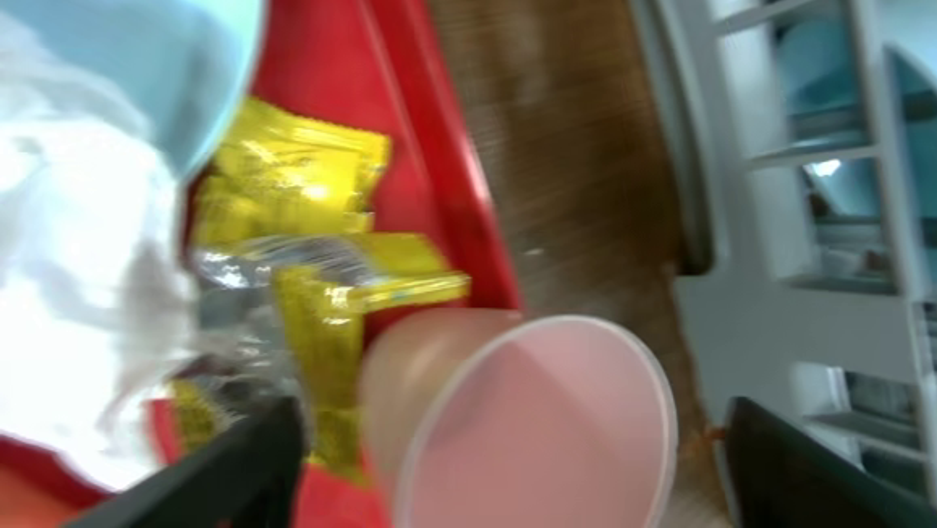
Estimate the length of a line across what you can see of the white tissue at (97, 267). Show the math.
True size ~ 9.3 cm
Endpoints: (97, 78), (97, 485)
Apparent size = 485 - 78 = 407 px
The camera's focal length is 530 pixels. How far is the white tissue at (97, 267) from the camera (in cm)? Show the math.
Depth = focal length * true size / apparent size = 530 * 9.3 / 407 = 12.1 cm
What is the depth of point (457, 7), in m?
0.200
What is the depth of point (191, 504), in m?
0.064
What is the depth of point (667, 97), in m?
0.236
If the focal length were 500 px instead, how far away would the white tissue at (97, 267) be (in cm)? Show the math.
Depth = focal length * true size / apparent size = 500 * 9.3 / 407 = 11.4 cm
